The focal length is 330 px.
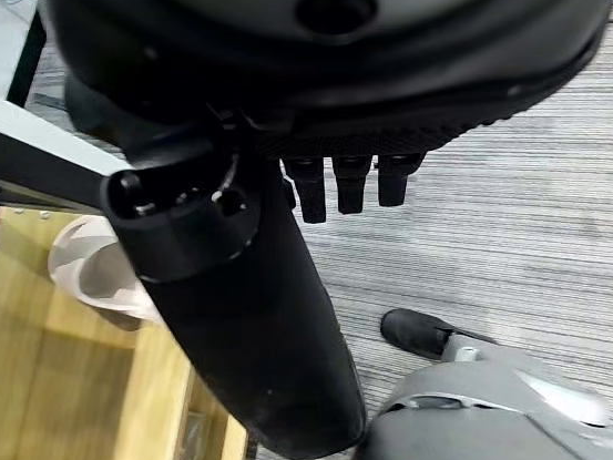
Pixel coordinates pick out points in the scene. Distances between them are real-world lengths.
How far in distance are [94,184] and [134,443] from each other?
286 mm

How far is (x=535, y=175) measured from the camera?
22.72 inches

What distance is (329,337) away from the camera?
3.21 inches

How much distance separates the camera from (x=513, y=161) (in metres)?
0.591

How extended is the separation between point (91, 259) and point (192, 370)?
0.158 meters

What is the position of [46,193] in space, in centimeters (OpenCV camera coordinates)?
(-16.4, -2.3, 21.5)

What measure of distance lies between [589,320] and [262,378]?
63.8 centimetres

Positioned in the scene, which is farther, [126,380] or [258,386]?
[126,380]

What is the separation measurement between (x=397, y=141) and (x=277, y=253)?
1.25 inches

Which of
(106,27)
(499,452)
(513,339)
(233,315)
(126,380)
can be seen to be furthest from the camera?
(513,339)

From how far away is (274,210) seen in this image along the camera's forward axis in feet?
0.213

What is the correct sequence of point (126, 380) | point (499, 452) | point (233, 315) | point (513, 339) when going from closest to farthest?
point (233, 315) < point (499, 452) < point (126, 380) < point (513, 339)

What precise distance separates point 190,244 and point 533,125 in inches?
28.00

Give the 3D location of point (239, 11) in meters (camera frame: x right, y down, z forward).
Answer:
(-0.008, -0.025, 0.039)

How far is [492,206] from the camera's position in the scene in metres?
0.585

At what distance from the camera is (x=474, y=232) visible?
0.583 meters

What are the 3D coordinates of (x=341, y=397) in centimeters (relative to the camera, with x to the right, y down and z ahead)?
(1.0, 4.5, 8.9)

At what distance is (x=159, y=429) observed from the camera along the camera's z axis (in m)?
0.355

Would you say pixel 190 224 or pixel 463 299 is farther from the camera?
pixel 463 299

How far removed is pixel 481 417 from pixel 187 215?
130mm

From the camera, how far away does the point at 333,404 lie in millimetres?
88

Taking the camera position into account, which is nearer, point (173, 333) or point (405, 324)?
point (173, 333)

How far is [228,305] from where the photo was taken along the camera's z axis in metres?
0.064
